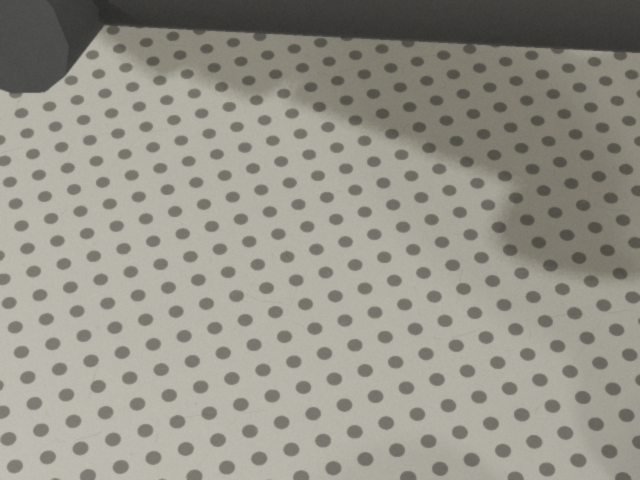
Pick the farther one: the point at <42, 443> or the point at <46, 31>. The point at <42, 443>
By what amount is the point at <379, 343> deeper than the point at <7, 45>? 259 mm
Estimate depth: the point at <283, 22>. 593 mm
i need the depth for the point at <161, 142> 960 mm
What distance separates the point at <524, 357> from the camera? 865 mm
